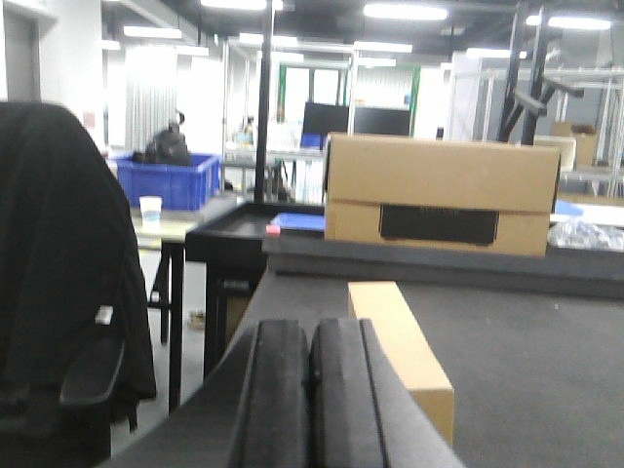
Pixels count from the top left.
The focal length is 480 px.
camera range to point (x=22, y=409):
39.9in
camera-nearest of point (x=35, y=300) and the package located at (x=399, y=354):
the package located at (x=399, y=354)
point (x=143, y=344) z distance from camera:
43.9in
